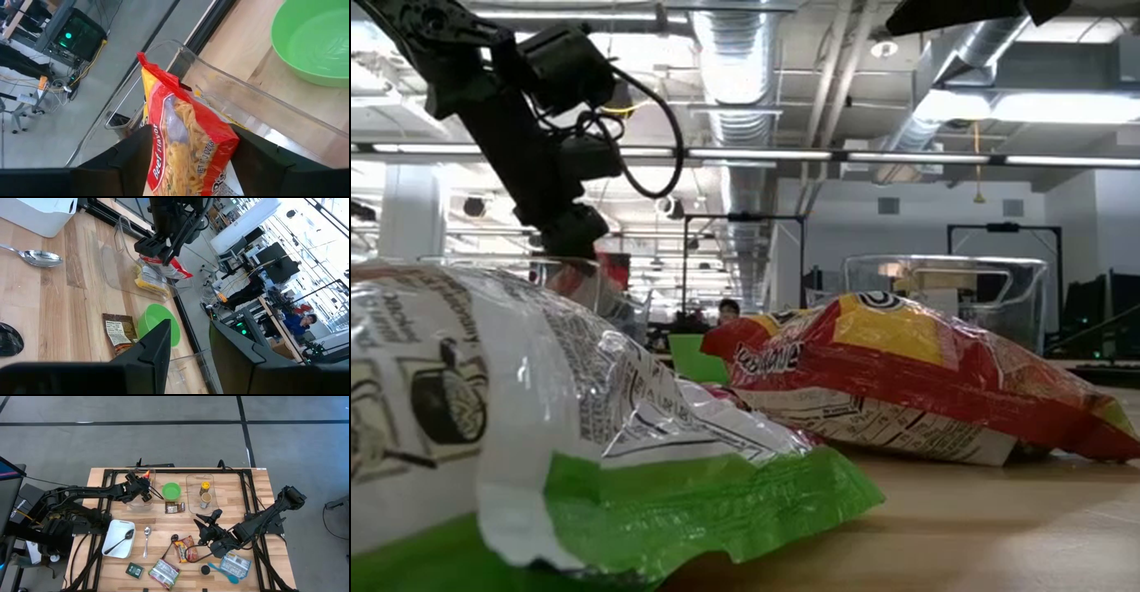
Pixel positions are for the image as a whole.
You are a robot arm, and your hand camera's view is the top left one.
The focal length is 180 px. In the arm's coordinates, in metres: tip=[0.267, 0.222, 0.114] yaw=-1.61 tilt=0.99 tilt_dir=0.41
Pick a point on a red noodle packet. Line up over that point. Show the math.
Red noodle packet: at (187, 135)
Where the gripper would land: (191, 130)
Gap right in the image ≈ 0.006 m, ignoring height (the point only appears left of the landing spot because of the viewpoint)
Gap up in the image ≈ -0.009 m
Image right, in the arm's axes = (cos(yaw), sin(yaw)) = (cos(-1.61), sin(-1.61)) = (-0.039, -0.999)
Image up, in the arm's axes = (-sin(yaw), cos(yaw)) = (0.999, -0.039)
Move = gap right × image right + gap up × image up = 0.006 × (-0.039, -0.999) + (-0.009) × (0.999, -0.039) = (-0.009, -0.006) m
Goal = tip + move = (0.267, 0.222) + (-0.009, -0.006) = (0.258, 0.216) m
Length of the move = √((-0.009)² + (-0.006)²) = 0.011 m
Already lined up (within 0.02 m)? 0.011 < 0.02, so yes
